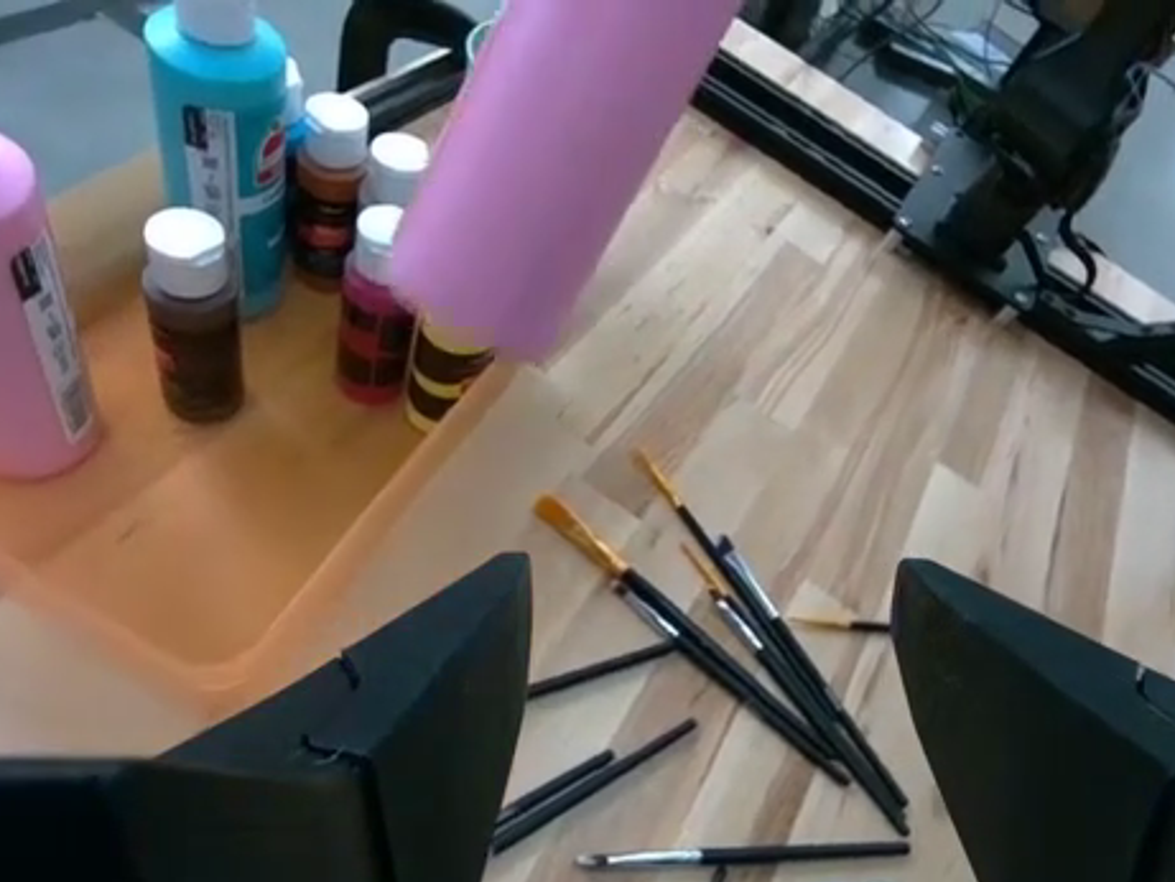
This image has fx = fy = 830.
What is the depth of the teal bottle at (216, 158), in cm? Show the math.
True size ≈ 4.9 cm
Edges: (163, 166), (287, 148)
Size in pixels = √((287 − 163)² + (166 − 148)²) = 125 px
Distance = focal length × true size ÷ size in pixels = 830 × 4.9 ÷ 125 = 32.5 cm
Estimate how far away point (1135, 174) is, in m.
2.867
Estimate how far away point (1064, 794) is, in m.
0.070
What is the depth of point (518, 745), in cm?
34.0
